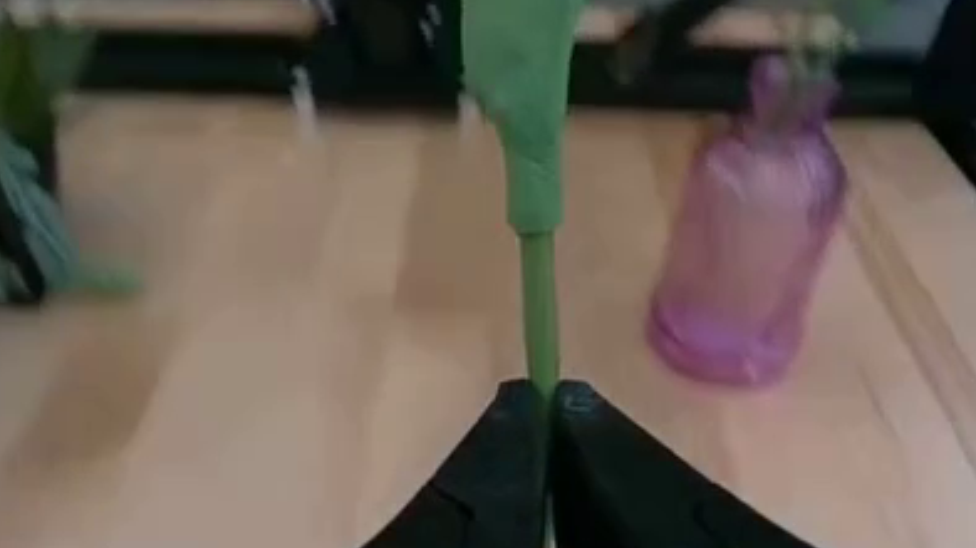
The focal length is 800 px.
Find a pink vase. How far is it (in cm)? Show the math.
Pixel: (769, 182)
Edges: (683, 201), (825, 245)
Size in the image = √((825 - 683)² + (245 - 201)²) = 149 px
True size ≈ 5.6 cm
Depth = focal length · true size / size in the image = 800 · 5.6 / 149 = 30.1 cm
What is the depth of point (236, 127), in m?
0.512
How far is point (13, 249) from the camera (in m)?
0.359
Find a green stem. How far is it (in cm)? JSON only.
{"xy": [538, 249], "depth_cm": 11.4}
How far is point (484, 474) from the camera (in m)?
0.075
